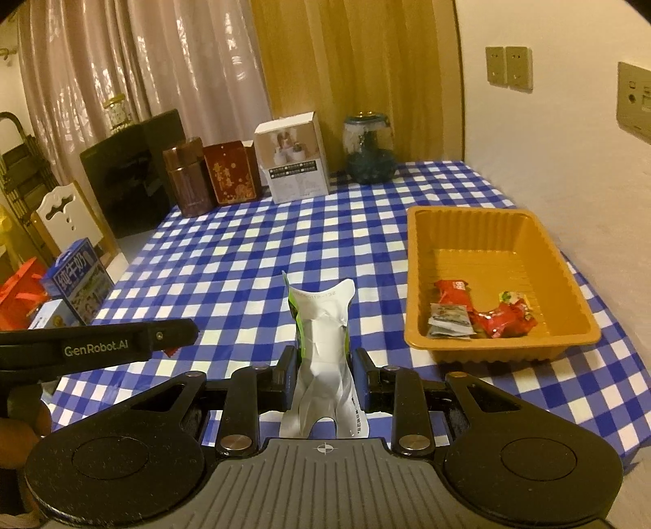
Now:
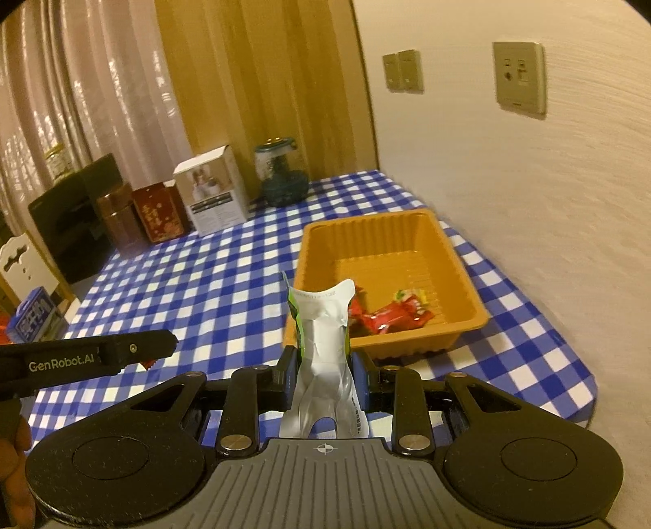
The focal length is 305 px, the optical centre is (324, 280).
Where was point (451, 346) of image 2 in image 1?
[554, 358]
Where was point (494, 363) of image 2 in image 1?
[589, 379]
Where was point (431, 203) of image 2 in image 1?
[523, 205]
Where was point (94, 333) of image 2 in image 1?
[147, 295]
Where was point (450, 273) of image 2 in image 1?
[560, 283]
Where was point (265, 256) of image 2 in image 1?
[354, 234]
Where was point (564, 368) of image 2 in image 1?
[643, 392]
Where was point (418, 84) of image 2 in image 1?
[528, 82]
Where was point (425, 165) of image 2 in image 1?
[523, 166]
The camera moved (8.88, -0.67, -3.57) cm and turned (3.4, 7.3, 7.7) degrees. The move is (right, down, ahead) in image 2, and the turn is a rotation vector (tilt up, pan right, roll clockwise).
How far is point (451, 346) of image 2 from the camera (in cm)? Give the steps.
Same point in image 1: (554, 358)
Lens distortion: too large to triangulate
Depth by eye ≈ 33.1 cm
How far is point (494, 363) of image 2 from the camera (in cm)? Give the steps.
Same point in image 1: (589, 379)
Lens distortion: too large to triangulate
Depth by eye ≈ 29.8 cm
